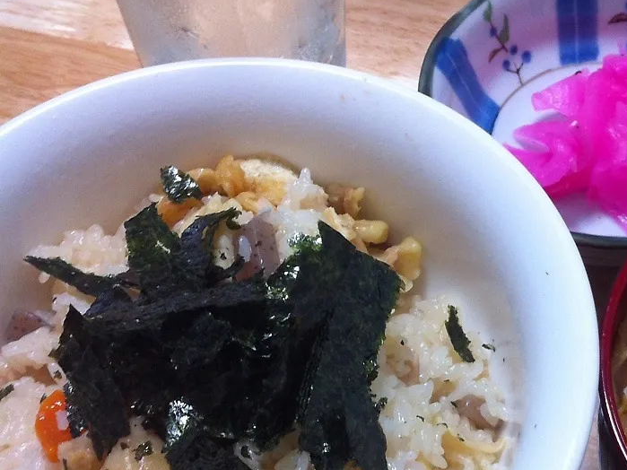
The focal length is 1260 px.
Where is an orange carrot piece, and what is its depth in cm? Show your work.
Pixel: (51, 424)
Opposite edges: (51, 460), (55, 390)
Apparent span = √((55 - 51)² + (460 - 390)²) = 70 px
Physical span ≈ 1.5 cm
Distance = focal length × physical span / apparent span = 1260 × 1.5 / 70 = 27.0 cm
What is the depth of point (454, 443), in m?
0.28
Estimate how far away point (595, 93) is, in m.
0.37
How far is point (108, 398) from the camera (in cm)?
26.6
